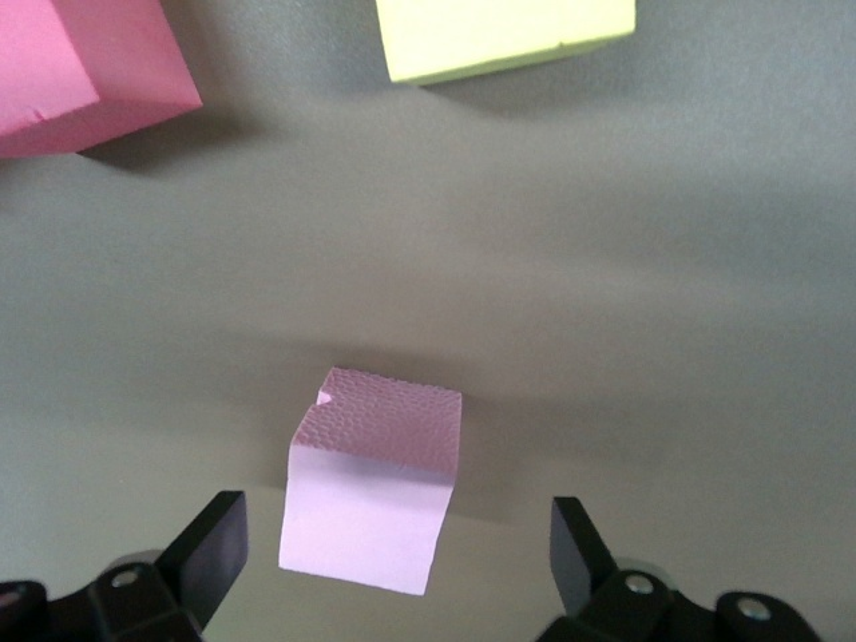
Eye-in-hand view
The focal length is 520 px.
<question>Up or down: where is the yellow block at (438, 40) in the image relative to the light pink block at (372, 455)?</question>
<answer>up</answer>
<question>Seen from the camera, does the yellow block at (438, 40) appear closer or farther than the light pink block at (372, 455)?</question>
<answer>closer</answer>
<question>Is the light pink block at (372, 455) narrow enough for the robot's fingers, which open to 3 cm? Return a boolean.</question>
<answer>false</answer>
